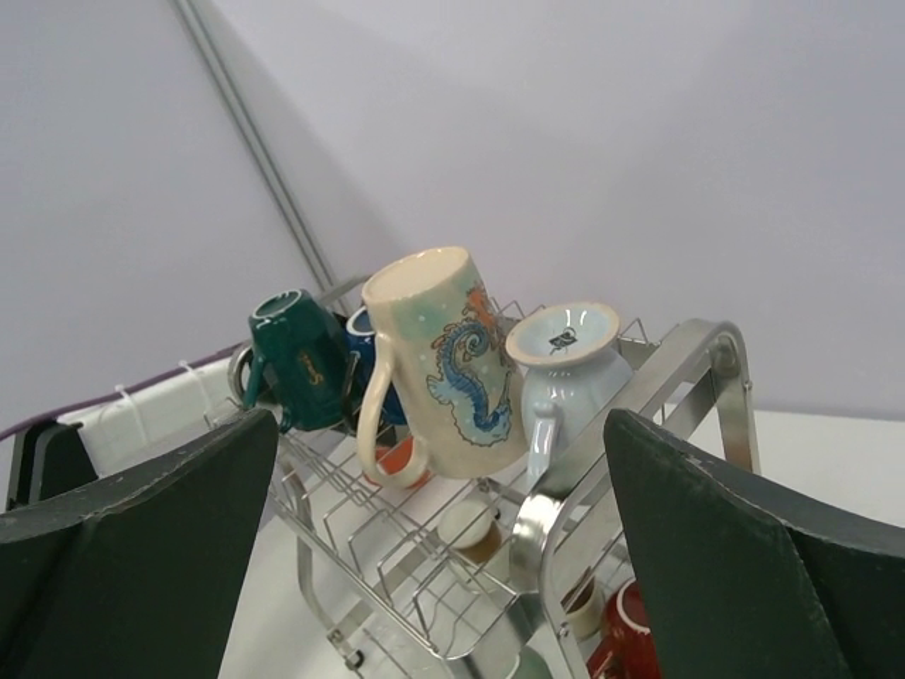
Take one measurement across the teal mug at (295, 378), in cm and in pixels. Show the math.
Physical size ≈ 12.3 cm
Endpoints: (292, 428), (302, 290)
Size in the image = sqrt((302 - 292)^2 + (428 - 290)^2) = 138 px
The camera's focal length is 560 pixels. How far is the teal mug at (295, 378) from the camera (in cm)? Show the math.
Distance = focal length * physical size / size in the image = 560 * 12.3 / 138 = 49.9 cm
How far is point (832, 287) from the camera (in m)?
0.656
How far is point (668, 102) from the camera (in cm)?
63.1
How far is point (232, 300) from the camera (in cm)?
97.5
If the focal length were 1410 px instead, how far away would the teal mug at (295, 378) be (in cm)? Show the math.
Distance = focal length * physical size / size in the image = 1410 * 12.3 / 138 = 125.7 cm
